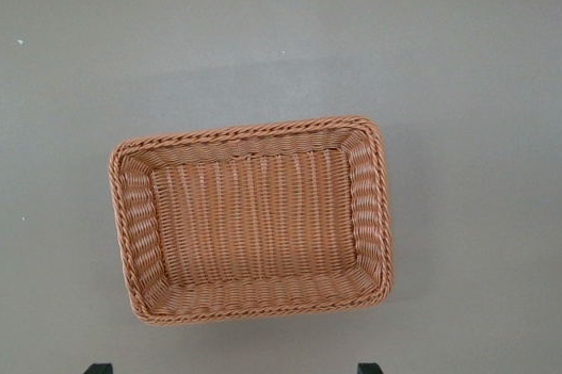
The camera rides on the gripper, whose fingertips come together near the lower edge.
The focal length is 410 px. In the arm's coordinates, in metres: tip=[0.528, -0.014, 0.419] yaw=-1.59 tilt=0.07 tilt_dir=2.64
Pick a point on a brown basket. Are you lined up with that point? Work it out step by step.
Brown basket: at (257, 220)
Where the gripper would land: (265, 215)
Error right in the picture ≈ -0.011 m
Error up in the picture ≈ -0.005 m
Picture right, in the arm's axes = (cos(yaw), sin(yaw)) = (cos(-1.59), sin(-1.59)) = (-0.019, -1.000)
Picture up, in the arm's axes = (-sin(yaw), cos(yaw)) = (1.000, -0.019)
Move = error right × picture right + error up × picture up = -0.011 × (-0.019, -1.000) + (-0.005) × (1.000, -0.019) = (-0.005, 0.011) m
Goal = tip + move = (0.528, -0.014) + (-0.005, 0.011) = (0.523, -0.003) m
Distance to move = √((-0.005)² + 0.011²) = 0.012 m
Lined up (within 0.02 m)? 0.012 < 0.02, so yes
